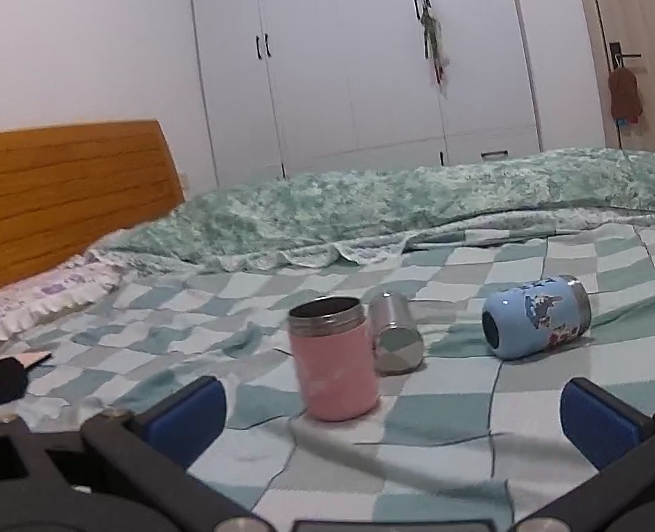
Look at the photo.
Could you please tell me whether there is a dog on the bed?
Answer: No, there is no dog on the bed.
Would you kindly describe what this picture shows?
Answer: A robot gripper faces a bed with a checked sheet, where a pink container stands beside a silver one and a blue one lies on its side, with a white wardrobe behind.
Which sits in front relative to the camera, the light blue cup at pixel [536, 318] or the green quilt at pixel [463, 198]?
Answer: the light blue cup
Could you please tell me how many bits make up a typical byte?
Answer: Eight bits
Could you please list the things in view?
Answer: In view are a pink container, a silver container, a blue container, a bed with a wooden headboard, a green quilt, a white wardrobe, a door and gripper fingers.
